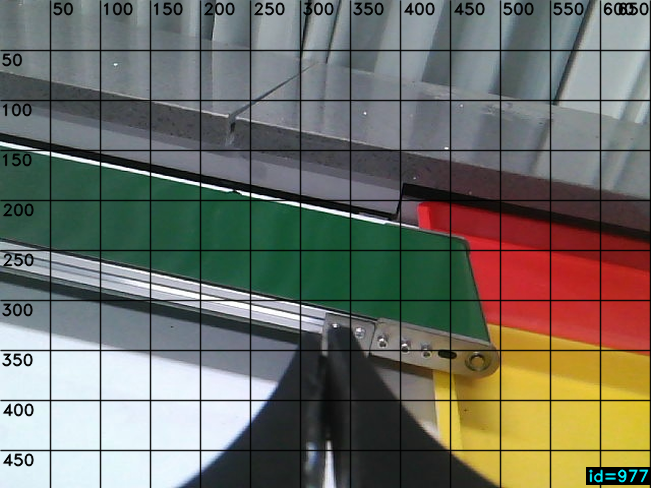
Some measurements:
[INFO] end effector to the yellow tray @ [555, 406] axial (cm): 21
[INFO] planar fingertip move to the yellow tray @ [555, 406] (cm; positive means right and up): (17, -18)
